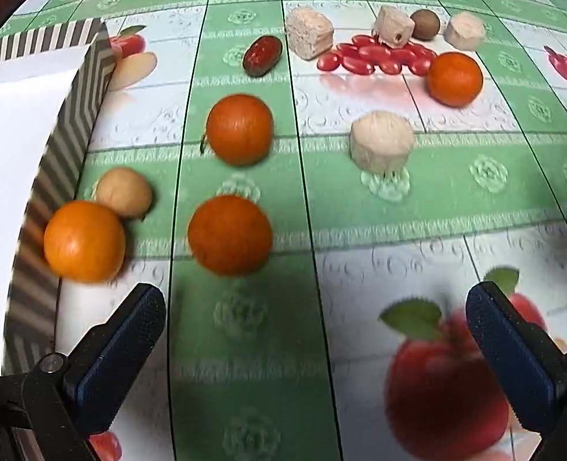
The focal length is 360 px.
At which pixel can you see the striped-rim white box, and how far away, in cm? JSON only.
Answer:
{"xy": [83, 102], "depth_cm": 15.9}

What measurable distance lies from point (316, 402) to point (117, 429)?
0.077 m

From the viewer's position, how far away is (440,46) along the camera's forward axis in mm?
208

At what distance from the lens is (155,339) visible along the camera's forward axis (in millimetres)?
107

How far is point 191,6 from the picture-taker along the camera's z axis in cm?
23.2

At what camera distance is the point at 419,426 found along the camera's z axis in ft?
0.364

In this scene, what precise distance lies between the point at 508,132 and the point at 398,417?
0.167 metres

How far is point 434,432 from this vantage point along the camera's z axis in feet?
0.358

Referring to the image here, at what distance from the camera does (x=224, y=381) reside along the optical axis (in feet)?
0.399

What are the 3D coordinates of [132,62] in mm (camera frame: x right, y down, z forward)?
(-102, -106, 202)

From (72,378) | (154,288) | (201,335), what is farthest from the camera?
(201,335)

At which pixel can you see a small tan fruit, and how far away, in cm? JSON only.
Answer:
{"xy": [123, 193], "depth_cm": 13.7}

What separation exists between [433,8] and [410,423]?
0.290 m

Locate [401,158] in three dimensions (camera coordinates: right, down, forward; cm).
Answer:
(5.1, -3.1, 14.8)

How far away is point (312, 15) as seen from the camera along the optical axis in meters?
0.184

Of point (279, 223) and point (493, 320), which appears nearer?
point (493, 320)

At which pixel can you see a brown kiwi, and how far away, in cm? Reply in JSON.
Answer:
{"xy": [426, 25], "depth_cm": 19.6}

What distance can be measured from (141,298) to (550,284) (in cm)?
16.9

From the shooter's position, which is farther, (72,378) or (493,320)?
(493,320)

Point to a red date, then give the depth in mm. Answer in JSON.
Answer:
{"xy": [260, 56], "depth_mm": 180}

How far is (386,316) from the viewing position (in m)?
0.131
